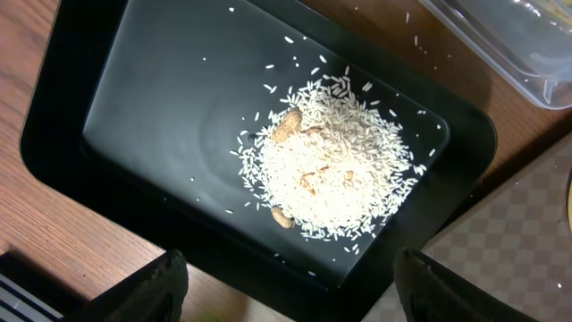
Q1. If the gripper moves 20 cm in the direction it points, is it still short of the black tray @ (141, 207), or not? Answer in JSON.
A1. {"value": false}

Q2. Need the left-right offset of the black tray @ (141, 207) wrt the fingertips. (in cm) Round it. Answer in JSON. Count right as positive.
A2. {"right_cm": -11}

